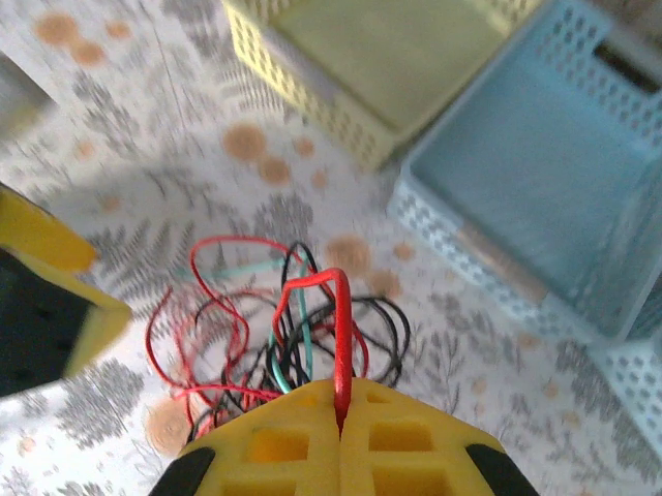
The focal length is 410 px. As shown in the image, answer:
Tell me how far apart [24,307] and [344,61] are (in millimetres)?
375

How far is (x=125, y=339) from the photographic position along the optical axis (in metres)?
0.318

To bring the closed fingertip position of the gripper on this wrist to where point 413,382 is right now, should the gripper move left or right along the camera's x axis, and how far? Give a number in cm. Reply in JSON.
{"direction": "right", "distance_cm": 6.6}

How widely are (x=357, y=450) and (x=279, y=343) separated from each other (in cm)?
26.5

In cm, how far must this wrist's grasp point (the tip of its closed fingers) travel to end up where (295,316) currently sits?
25.4

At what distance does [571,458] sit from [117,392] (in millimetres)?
380

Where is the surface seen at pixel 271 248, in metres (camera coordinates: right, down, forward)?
(-0.055, 0.001, 0.358)

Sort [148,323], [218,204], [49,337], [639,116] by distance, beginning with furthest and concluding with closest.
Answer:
[639,116] → [218,204] → [148,323] → [49,337]

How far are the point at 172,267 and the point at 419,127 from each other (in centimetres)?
23.4

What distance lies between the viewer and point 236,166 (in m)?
0.376

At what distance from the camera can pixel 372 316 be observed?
354mm

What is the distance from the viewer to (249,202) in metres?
0.368

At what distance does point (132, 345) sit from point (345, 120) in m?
0.255

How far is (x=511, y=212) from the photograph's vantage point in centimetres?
40.3

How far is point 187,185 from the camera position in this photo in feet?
1.191

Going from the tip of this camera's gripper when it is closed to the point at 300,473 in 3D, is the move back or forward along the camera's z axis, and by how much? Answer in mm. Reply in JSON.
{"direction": "back", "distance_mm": 35}

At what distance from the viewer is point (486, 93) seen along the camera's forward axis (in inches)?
17.41

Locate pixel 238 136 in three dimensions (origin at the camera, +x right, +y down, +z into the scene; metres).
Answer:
(-0.091, -0.106, 0.385)

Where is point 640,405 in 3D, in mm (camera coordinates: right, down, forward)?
(261, 135, 340)

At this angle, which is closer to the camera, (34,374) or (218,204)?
(34,374)

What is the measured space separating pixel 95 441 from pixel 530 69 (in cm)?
55.6

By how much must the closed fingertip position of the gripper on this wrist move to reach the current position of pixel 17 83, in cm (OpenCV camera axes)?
(-12.3, -9.9, 6.0)

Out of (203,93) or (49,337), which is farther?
(203,93)

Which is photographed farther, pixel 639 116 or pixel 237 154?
pixel 639 116

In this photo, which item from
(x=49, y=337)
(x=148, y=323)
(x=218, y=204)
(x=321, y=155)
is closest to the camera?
(x=49, y=337)

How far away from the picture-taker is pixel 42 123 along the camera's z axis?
0.359 meters

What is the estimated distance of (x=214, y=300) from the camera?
1.106 ft
